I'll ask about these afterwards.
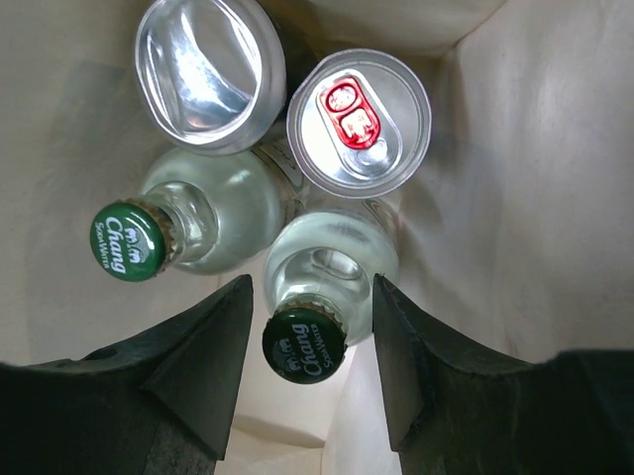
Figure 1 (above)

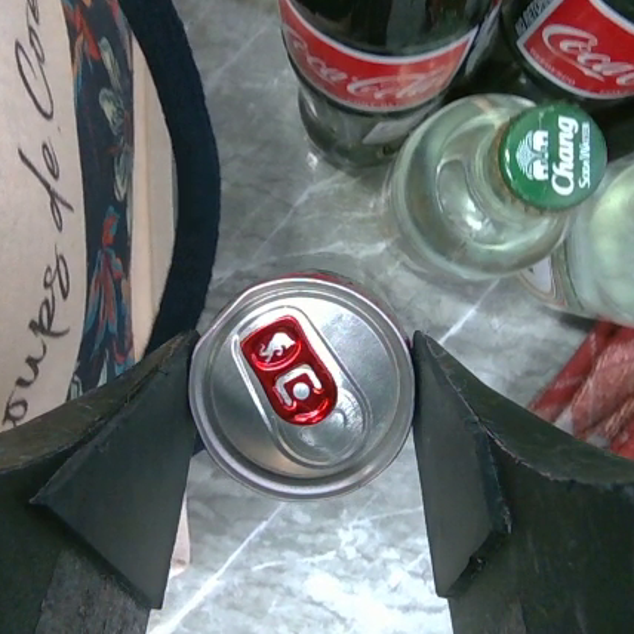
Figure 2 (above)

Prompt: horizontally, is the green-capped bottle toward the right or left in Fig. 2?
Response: right

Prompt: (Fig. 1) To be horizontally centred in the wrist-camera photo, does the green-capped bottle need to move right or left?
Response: right

